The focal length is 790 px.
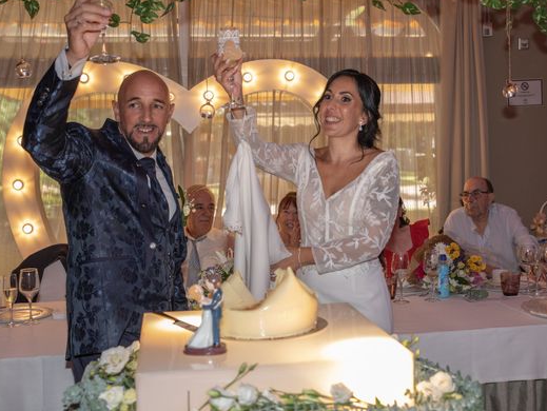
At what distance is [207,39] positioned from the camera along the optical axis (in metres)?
7.13

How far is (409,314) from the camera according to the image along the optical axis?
343 centimetres

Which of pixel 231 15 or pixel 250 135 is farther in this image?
pixel 231 15

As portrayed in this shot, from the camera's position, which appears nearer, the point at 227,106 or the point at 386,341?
the point at 386,341

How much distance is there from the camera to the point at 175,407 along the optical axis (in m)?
1.40

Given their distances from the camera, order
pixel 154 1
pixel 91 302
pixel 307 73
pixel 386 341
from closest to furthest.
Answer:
pixel 386 341 < pixel 91 302 < pixel 154 1 < pixel 307 73

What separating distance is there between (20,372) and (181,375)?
172 cm

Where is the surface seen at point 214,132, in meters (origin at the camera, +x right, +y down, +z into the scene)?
(-0.54, -0.67, 7.20)

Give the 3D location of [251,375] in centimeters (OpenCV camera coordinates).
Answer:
(-4, 31, 142)

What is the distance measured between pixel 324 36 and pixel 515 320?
4.57 metres

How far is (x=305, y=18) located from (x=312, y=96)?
4.47ft

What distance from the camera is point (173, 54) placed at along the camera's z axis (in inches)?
278

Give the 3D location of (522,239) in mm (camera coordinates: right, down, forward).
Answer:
(1541, 212, 4866)

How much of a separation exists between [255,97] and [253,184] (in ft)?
16.5

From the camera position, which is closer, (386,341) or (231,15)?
(386,341)

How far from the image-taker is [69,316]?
2582 mm

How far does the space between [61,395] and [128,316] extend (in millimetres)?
598

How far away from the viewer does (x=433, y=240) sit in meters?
4.87

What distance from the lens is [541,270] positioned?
358cm

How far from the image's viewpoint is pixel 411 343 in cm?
184

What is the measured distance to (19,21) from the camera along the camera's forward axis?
277 inches

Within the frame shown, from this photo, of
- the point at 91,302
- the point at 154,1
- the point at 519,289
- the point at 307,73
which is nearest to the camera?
the point at 91,302

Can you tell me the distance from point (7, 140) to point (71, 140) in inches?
140
